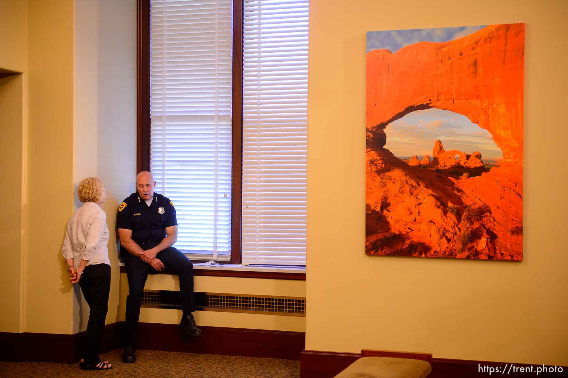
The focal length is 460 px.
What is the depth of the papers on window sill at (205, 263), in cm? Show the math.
Endpoints: (193, 264), (219, 263)
Actual size ≈ 25.3 cm
Apparent size = √((219 - 193)² + (264 - 263)²) = 26 px
Distance from the camera = focal length · actual size / apparent size = 460 · 25.3 / 26 = 447.6 cm
